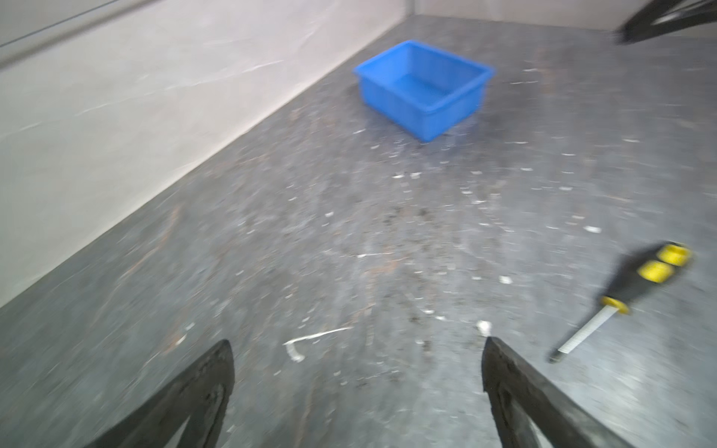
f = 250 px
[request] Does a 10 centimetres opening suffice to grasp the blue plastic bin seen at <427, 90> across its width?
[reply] No
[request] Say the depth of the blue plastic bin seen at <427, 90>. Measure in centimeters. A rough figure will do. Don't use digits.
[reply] Forty-eight centimetres
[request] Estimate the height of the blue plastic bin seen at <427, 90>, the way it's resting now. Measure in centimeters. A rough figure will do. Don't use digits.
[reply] Six centimetres
